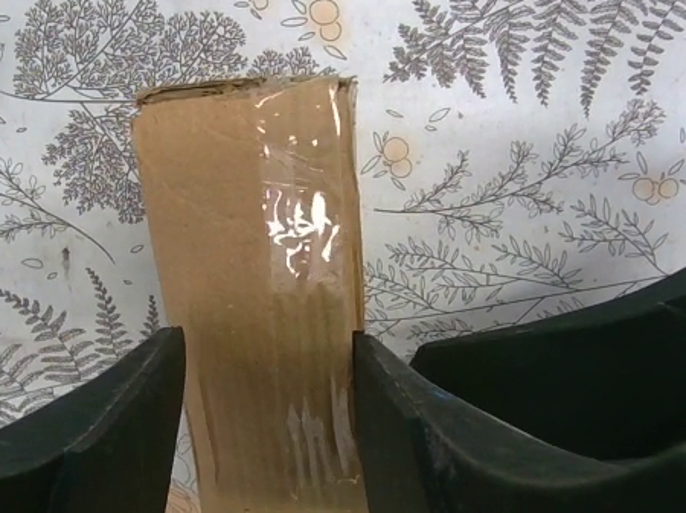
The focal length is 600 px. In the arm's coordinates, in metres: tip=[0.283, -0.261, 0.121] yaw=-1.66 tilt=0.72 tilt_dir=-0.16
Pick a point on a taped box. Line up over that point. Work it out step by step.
Taped box: pixel (244, 159)
Going straight down, the gripper lands at: (266, 347)
Gap right in the image ≈ -0.005 m
Gap up in the image ≈ 0.047 m
Image right, in the arm's axes = (cos(yaw), sin(yaw)) = (cos(-1.66), sin(-1.66)) = (-0.089, -0.996)
Image up, in the arm's axes = (-sin(yaw), cos(yaw)) = (0.996, -0.089)
Move = gap right × image right + gap up × image up = -0.005 × (-0.089, -0.996) + 0.047 × (0.996, -0.089) = (0.047, 0.001) m
Goal = tip + move = (0.283, -0.261) + (0.047, 0.001) = (0.330, -0.260) m
Length of the move = √(0.047² + 0.001²) = 0.047 m
Already lined up (within 0.02 m)? 0.047 ≥ 0.02, so no
